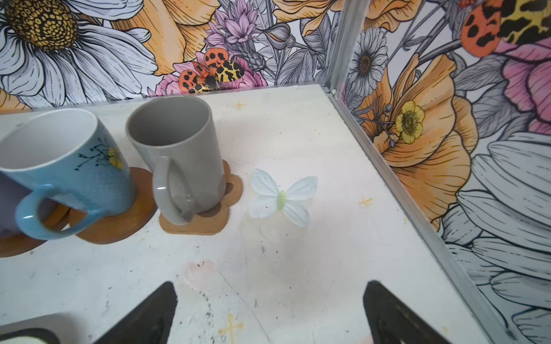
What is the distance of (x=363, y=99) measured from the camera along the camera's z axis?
17.22 inches

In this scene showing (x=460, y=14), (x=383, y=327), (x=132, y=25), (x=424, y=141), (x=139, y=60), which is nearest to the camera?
(x=383, y=327)

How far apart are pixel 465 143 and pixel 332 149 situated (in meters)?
0.17

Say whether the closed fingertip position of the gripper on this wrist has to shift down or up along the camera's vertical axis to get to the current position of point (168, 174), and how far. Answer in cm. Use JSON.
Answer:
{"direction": "up", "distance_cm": 5.7}

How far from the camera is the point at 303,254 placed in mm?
239

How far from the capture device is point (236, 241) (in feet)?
0.81

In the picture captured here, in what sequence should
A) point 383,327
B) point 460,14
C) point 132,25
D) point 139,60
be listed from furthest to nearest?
point 139,60 > point 132,25 > point 460,14 > point 383,327

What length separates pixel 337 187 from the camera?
0.976 ft

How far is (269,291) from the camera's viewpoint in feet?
0.70

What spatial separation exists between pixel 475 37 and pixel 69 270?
1.774ft

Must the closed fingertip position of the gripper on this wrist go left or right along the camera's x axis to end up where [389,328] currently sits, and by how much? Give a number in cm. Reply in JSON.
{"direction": "right", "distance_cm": 4.7}

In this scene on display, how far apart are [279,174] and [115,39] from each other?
399 mm

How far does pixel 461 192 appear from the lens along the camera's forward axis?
0.875ft

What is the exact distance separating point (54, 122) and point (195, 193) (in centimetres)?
16.1

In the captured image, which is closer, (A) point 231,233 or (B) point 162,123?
(B) point 162,123

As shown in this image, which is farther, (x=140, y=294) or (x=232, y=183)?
(x=232, y=183)

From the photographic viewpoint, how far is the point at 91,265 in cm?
22.6

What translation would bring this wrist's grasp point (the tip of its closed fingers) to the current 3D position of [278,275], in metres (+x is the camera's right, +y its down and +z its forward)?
(0.012, 0.051, 0.130)

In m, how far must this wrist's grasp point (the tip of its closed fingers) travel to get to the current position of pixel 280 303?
0.14

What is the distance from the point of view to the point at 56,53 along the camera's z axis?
365 millimetres

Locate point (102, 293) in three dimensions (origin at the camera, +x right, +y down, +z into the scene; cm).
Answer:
(-18.3, 11.3, 21.0)

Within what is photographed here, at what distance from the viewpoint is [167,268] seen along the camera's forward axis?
0.23 meters

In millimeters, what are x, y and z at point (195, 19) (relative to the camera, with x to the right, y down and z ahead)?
(-144, -293, 372)

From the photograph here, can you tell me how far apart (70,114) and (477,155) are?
47.8 cm

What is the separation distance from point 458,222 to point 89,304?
0.47 meters

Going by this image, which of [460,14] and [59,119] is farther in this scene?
[460,14]

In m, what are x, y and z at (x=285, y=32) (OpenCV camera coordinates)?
(0.035, -0.306, 0.422)
